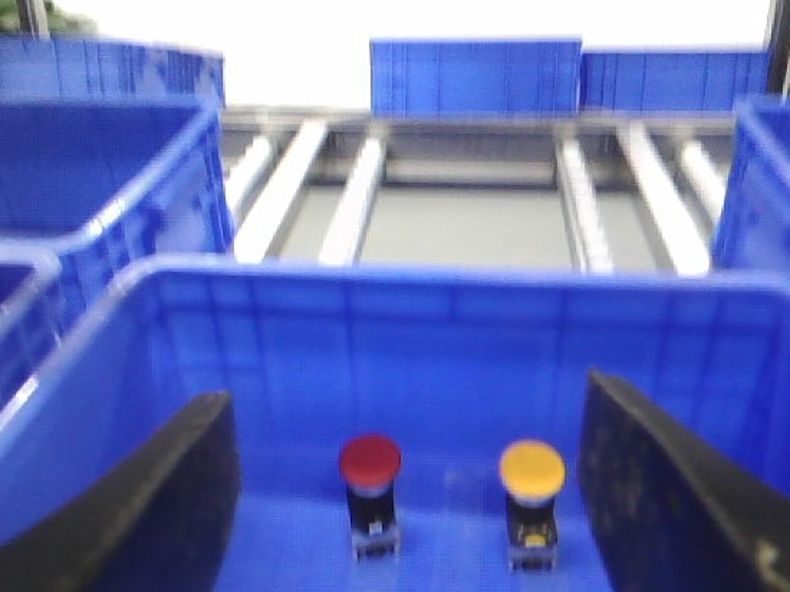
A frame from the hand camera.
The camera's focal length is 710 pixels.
| the yellow button at pixel (530, 463) alignment move from the gripper axis | right 7.7 centimetres; down 20.0 centimetres |
| the red-capped button at pixel (371, 459) alignment move from the gripper axis | left 1.9 centimetres; down 20.4 centimetres |
| remaining stroke from the gripper tips to the yellow button at pixel (530, 463) | 25.2 centimetres |
